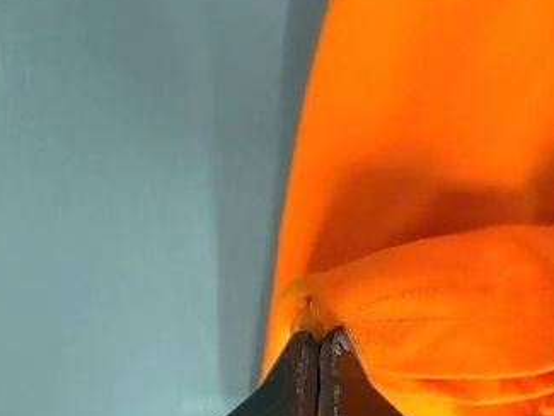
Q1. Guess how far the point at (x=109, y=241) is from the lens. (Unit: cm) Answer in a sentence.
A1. It's roughly 20.1 cm from the lens.

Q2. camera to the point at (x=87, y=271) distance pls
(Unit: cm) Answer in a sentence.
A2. The camera is 20.7 cm from the point at (x=87, y=271).

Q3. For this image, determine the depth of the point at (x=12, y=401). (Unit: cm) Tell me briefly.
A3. Estimated at 23.7 cm.

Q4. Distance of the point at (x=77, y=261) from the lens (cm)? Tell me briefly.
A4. 20.5 cm, roughly.

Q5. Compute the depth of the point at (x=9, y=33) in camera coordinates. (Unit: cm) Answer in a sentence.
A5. Its depth is about 16.7 cm.

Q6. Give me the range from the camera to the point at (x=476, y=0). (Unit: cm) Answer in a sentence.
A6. That's 15.5 cm.

